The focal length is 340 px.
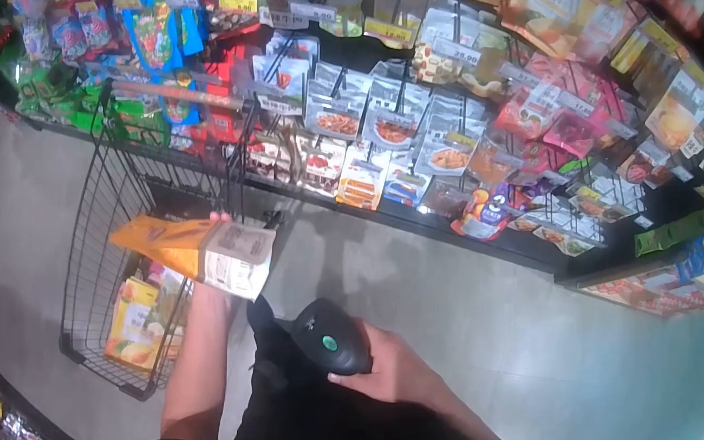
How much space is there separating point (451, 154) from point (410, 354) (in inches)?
30.42

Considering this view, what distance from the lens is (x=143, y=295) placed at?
79.4 centimetres

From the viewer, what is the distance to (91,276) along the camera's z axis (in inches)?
28.23

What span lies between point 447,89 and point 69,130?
1.89m

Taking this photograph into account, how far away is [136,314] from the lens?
29.81 inches

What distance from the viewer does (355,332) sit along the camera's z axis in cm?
34.3

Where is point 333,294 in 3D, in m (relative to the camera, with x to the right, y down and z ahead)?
(-0.072, 0.307, 1.353)

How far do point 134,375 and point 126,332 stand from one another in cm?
12.3

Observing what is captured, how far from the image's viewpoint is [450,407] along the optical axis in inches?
13.78

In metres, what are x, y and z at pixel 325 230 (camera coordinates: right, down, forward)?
(-0.112, 0.047, 1.442)

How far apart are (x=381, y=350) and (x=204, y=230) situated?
0.964ft

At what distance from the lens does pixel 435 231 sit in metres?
1.44

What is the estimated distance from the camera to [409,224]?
1431 mm

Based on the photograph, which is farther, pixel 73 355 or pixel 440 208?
pixel 440 208

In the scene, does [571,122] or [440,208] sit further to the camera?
[440,208]

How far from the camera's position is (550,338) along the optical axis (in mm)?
1318

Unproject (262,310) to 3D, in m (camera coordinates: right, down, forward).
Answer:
(-0.362, 0.370, 1.302)

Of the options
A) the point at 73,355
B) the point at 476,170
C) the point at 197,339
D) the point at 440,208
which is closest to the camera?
the point at 197,339

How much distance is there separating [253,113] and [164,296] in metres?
0.57

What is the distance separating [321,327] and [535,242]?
138.0cm

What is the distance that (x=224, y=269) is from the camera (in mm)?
409

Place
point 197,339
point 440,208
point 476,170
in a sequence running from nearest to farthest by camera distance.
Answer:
point 197,339 < point 476,170 < point 440,208
